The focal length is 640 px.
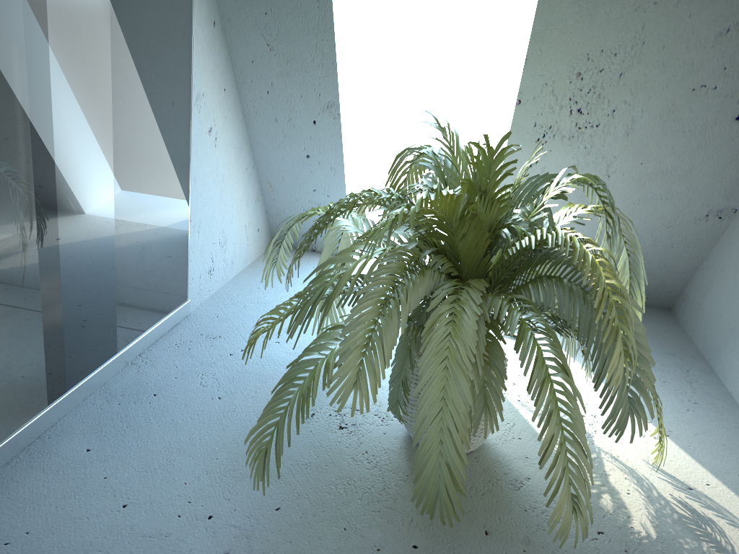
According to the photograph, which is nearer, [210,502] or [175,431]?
[210,502]

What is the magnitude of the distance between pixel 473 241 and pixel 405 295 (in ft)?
0.88

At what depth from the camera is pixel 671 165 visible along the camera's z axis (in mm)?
2399

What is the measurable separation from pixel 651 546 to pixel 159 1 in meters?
1.95

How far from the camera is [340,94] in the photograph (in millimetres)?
2490

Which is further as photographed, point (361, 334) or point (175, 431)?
point (175, 431)

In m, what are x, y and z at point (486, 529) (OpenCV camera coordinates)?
(0.27, 0.59, 1.50)

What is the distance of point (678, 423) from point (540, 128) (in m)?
1.13

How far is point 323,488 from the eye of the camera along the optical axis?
5.15 feet

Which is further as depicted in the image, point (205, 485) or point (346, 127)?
point (346, 127)

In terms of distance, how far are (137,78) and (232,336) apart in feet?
3.06

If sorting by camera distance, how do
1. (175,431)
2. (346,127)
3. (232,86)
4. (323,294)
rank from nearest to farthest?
(323,294) < (175,431) < (232,86) < (346,127)

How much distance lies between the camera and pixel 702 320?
270 cm

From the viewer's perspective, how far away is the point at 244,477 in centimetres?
158

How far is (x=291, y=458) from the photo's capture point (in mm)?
1668

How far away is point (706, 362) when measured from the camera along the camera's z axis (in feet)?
8.40

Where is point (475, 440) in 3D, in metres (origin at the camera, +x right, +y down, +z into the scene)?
(0.28, 0.44, 1.72)

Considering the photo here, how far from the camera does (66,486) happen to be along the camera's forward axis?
58.1 inches

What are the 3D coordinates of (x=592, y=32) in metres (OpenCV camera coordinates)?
(0.71, -0.78, 2.03)

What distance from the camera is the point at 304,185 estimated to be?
2.94 metres

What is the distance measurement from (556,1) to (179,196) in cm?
138

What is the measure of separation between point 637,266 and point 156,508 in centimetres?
137

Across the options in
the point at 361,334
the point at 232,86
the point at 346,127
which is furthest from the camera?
the point at 346,127
